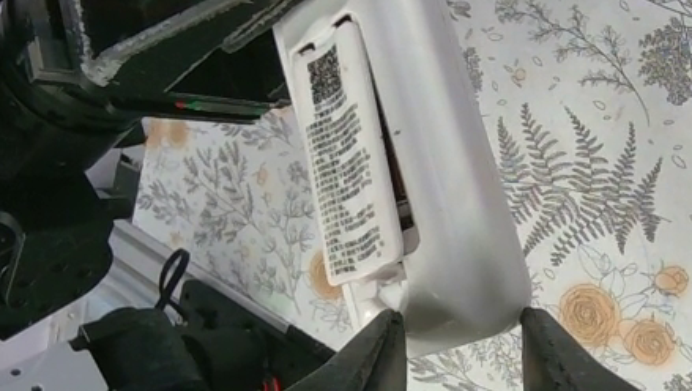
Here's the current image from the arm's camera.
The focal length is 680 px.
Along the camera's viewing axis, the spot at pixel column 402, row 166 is 0.147 m out.
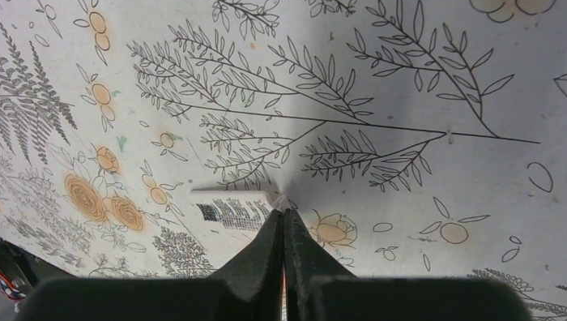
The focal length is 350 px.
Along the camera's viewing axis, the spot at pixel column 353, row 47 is 0.109 m out.
